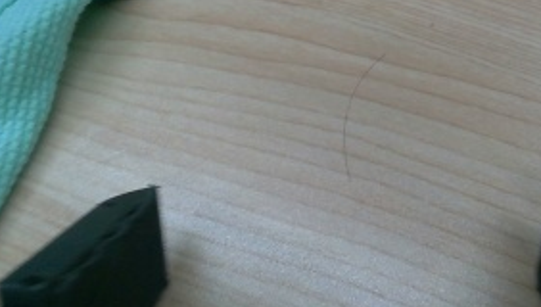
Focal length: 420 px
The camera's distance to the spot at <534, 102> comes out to 4.3 inches.
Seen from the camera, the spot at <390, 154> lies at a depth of 4.2 inches.
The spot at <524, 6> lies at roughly 5.0 inches from the camera.
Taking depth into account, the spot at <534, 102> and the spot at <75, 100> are 5.1 inches apart.
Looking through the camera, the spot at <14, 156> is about 4.4 inches away.
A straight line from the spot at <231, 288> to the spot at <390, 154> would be 2.0 inches long.
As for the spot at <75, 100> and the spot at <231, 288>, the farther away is the spot at <75, 100>.
